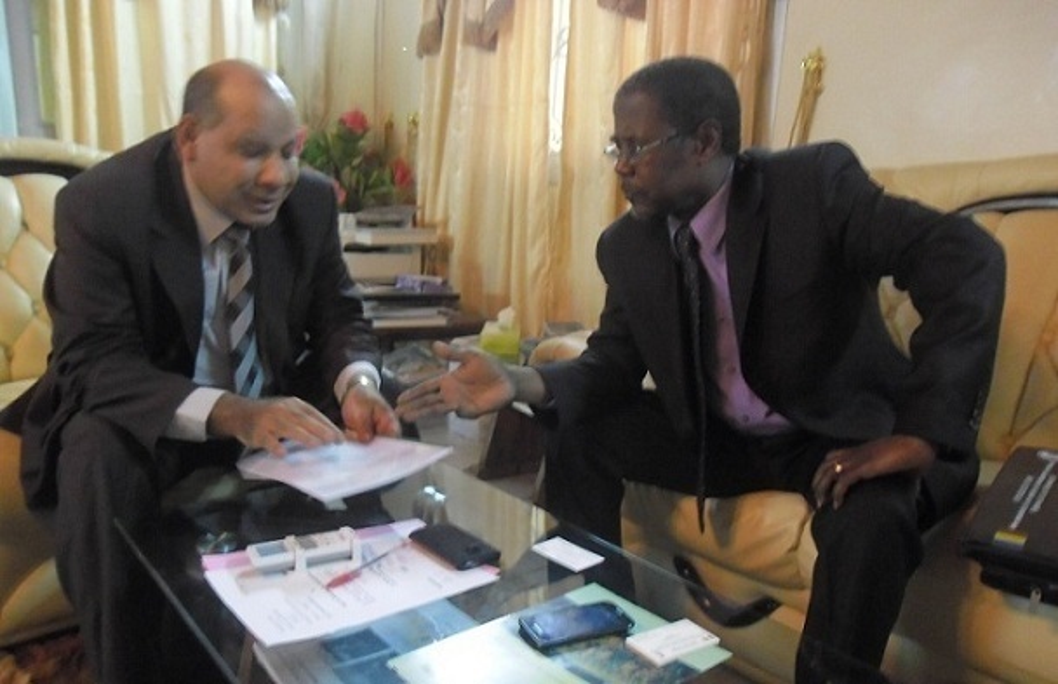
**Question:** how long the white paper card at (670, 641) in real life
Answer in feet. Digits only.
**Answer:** 0.3

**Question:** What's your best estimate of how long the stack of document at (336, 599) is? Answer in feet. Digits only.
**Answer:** 1.0

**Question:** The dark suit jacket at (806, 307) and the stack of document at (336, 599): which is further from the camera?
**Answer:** dark suit jacket

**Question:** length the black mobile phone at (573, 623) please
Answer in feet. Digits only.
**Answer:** 0.4

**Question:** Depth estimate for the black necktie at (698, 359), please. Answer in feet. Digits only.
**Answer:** 5.4

